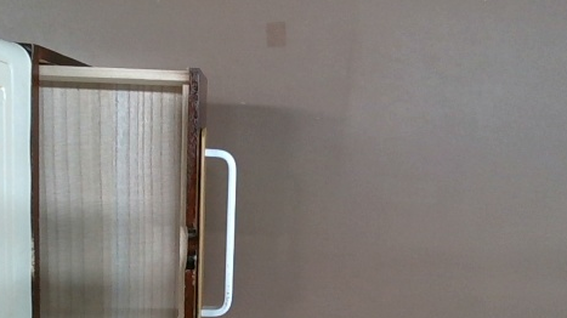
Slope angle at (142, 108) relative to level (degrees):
1
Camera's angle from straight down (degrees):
4
